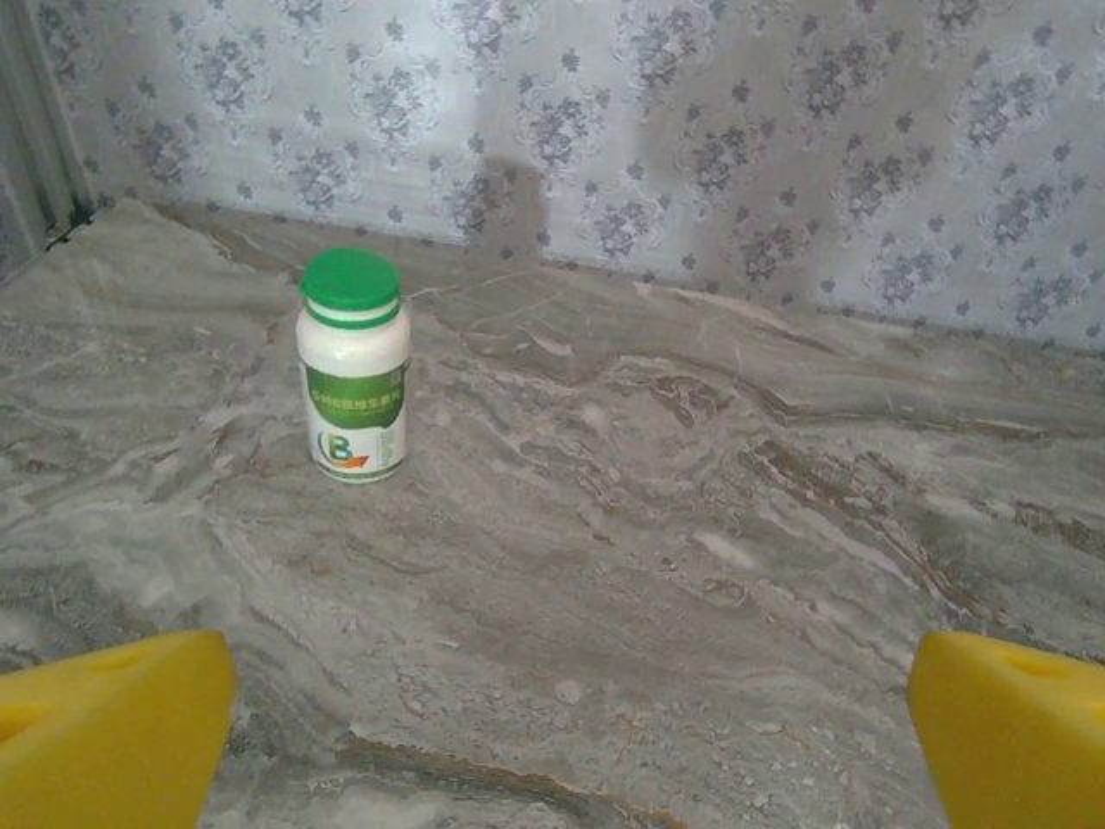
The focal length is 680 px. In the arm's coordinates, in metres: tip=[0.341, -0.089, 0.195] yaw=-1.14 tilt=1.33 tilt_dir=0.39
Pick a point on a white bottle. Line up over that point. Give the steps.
White bottle: at (356, 365)
Going straight down, the gripper lands: below the image
Gap right in the image ≈ -0.076 m
Gap up in the image ≈ 0.187 m
Image right, in the arm's axes = (cos(yaw), sin(yaw)) = (cos(-1.14), sin(-1.14)) = (0.418, -0.909)
Image up, in the arm's axes = (-sin(yaw), cos(yaw)) = (0.909, 0.418)
Move = gap right × image right + gap up × image up = -0.076 × (0.418, -0.909) + 0.187 × (0.909, 0.418) = (0.138, 0.147) m
Goal = tip + move = (0.341, -0.089) + (0.138, 0.147) = (0.479, 0.058) m
Length of the move = √(0.138² + 0.147²) = 0.202 m
Lined up already (within 0.02 m)? 0.202 ≥ 0.02, so no
